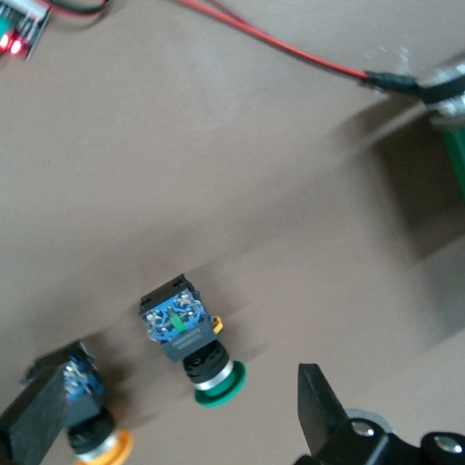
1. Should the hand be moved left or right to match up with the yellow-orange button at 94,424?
Left
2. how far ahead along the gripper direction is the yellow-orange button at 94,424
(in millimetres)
74 mm
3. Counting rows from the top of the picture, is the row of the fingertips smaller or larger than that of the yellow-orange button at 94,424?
Smaller
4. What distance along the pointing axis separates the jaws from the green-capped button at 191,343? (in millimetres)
71 mm
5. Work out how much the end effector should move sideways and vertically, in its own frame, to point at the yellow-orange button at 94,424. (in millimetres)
61 mm left; 69 mm down
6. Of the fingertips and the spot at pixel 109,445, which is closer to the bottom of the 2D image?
The spot at pixel 109,445
